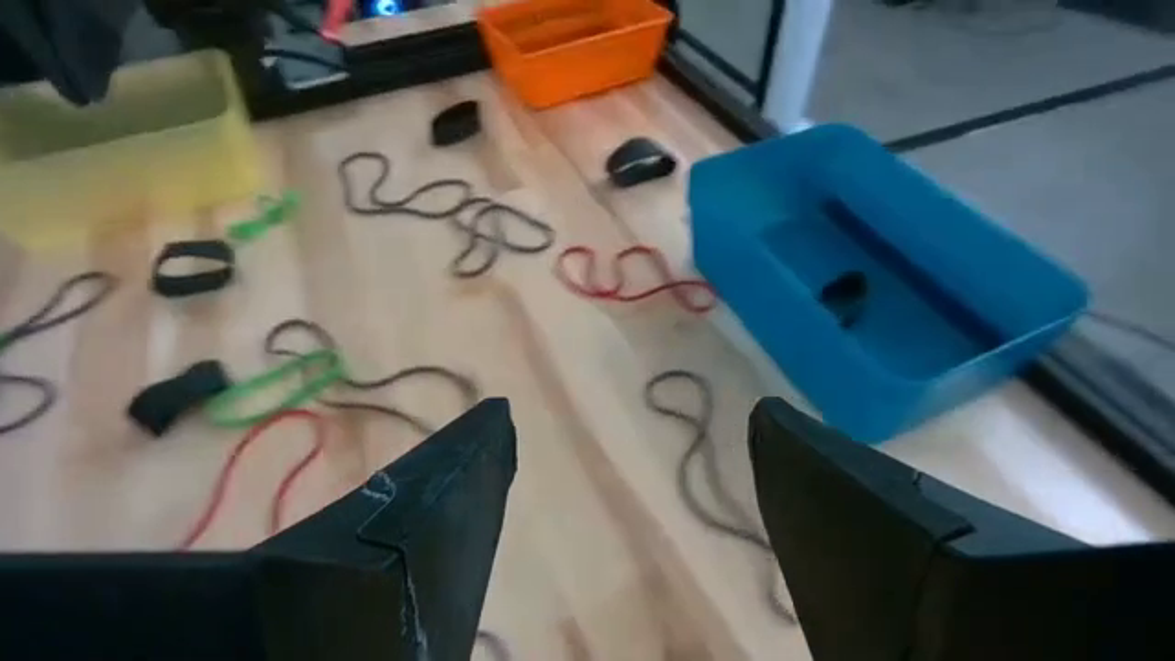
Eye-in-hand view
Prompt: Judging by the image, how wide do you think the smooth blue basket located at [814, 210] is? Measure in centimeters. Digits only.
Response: 18.8

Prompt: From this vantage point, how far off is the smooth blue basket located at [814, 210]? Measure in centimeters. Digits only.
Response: 41.9

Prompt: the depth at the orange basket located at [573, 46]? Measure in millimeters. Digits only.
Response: 500

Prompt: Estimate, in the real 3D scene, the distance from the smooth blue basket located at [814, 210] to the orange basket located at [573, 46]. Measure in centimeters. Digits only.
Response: 24.2

